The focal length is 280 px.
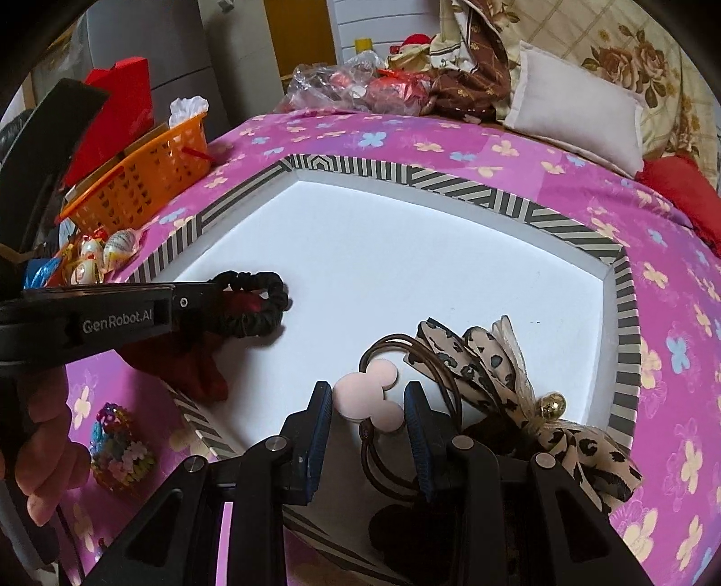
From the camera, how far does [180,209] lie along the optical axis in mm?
319

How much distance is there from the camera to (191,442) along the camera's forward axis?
125mm

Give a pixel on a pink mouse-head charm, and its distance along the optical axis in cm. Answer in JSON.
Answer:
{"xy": [370, 396], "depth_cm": 12.2}

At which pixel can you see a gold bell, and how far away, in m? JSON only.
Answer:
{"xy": [551, 404], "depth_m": 0.099}

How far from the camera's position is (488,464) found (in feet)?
0.20

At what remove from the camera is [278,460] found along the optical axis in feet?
0.22

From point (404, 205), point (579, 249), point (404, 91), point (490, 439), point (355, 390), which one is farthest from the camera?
point (404, 91)

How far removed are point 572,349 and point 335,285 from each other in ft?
0.51

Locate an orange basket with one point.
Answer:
(140, 181)

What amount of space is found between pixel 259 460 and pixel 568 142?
794 millimetres

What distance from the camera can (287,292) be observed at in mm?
180

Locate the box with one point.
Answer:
(450, 175)

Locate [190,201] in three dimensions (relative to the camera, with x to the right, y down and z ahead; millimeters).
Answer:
(-257, -178, 330)

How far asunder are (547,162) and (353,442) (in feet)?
1.37

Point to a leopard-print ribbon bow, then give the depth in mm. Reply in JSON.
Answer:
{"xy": [496, 374], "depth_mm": 109}

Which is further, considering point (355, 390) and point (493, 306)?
point (493, 306)

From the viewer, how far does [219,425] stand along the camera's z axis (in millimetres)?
129

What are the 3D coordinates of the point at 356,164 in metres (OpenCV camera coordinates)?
(-0.005, -0.142, 0.225)

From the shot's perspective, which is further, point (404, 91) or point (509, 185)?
point (404, 91)

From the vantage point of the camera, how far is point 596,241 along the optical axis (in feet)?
0.45

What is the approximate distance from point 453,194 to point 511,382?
0.15m

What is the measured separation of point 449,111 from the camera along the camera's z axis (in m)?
0.55
